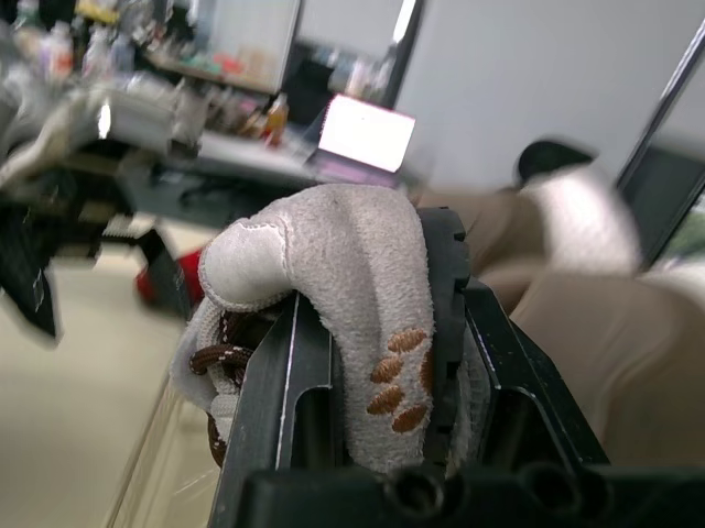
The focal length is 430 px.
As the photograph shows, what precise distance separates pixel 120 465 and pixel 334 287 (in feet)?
1.116

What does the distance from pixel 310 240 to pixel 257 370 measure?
21 millimetres

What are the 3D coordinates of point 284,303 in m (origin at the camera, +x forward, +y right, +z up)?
(0.076, -0.012, -0.007)

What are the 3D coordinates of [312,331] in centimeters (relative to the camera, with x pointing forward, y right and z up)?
(6.5, -0.6, -1.0)

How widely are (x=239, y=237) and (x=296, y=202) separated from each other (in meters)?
0.012

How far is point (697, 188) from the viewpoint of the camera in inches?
32.91

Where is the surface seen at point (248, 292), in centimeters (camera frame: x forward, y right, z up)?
(7.7, -1.9, -0.5)

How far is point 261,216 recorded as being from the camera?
7.5cm

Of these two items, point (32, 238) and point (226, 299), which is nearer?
point (226, 299)

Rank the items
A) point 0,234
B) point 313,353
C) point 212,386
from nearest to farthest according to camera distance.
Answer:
point 313,353
point 212,386
point 0,234

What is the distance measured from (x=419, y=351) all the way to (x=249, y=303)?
34 mm

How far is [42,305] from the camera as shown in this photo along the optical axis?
0.182 metres

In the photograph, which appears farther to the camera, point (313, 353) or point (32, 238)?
point (32, 238)

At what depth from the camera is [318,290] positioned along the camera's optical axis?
2.54 inches

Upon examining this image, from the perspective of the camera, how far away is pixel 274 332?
0.220ft

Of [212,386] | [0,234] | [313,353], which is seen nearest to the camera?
[313,353]

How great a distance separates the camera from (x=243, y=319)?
0.087 m

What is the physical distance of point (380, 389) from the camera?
0.208 ft

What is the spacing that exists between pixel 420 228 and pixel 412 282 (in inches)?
0.48

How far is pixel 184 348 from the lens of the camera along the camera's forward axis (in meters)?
0.093

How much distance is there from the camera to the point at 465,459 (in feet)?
0.209

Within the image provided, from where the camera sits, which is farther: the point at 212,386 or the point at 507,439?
the point at 212,386
